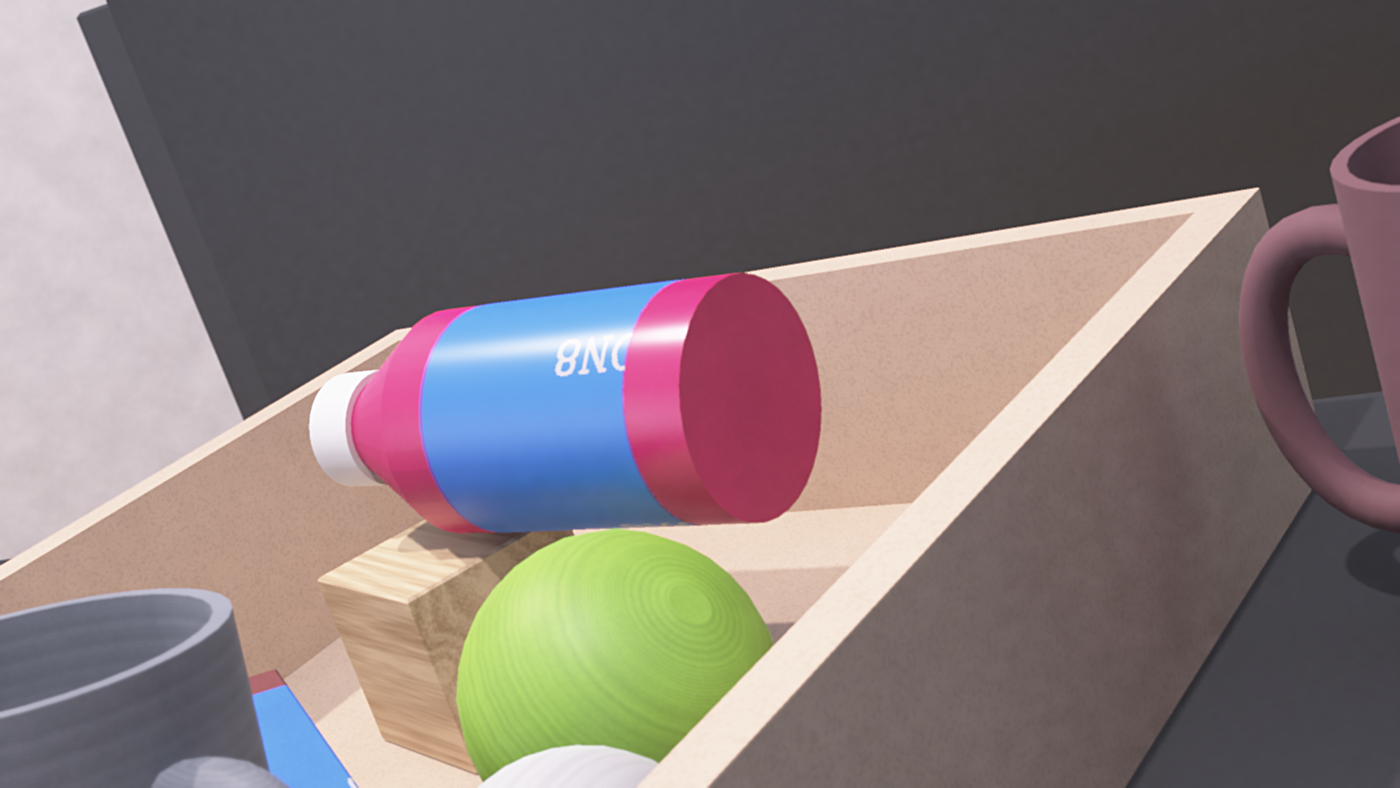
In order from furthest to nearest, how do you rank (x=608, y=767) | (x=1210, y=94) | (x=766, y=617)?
1. (x=1210, y=94)
2. (x=766, y=617)
3. (x=608, y=767)

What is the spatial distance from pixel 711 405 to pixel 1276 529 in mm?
144

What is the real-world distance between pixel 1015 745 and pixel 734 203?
1.998ft

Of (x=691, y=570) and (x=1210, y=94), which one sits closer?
(x=691, y=570)

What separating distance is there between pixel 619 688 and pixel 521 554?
110 mm

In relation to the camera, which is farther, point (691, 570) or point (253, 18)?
point (253, 18)

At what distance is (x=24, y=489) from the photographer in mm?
2858

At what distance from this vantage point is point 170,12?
1054 millimetres

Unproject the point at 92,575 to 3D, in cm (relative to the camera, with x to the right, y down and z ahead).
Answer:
(-16.7, 5.0, 53.2)

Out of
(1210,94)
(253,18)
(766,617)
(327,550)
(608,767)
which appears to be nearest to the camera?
(608,767)

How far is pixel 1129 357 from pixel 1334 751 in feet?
0.291

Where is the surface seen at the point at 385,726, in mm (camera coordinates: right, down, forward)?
(-83, 87, 508)

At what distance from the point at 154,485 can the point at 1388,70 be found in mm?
505

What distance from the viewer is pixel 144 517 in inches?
21.56

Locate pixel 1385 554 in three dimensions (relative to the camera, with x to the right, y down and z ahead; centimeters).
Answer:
(15.5, 3.6, 43.7)

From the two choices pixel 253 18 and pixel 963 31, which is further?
pixel 253 18

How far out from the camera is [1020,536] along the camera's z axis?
35.6cm

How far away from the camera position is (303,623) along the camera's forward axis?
1.938 ft

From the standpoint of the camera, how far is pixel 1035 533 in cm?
36.1

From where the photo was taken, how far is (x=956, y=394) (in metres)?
0.529

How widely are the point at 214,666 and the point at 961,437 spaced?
28.8 centimetres

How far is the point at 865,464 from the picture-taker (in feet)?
1.822

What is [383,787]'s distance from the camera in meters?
0.486
